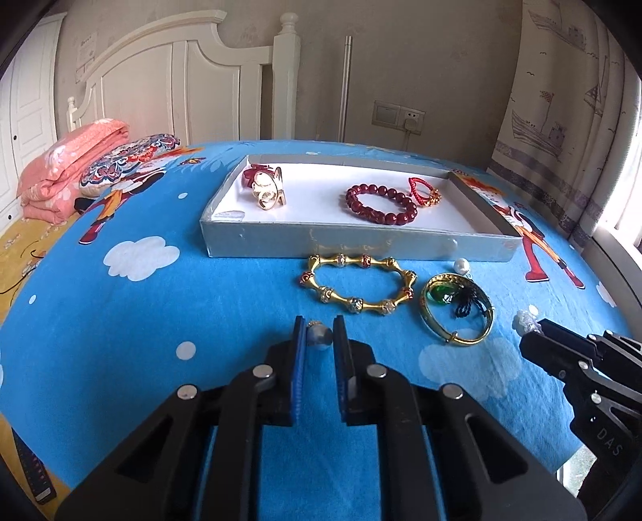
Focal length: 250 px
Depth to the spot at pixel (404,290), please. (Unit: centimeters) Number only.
15.7
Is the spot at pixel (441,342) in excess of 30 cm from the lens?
No
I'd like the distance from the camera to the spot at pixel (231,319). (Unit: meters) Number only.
0.141
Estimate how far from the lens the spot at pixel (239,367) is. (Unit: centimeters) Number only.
11.7
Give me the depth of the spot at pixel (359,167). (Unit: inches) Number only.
12.1
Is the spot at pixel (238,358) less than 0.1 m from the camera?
No
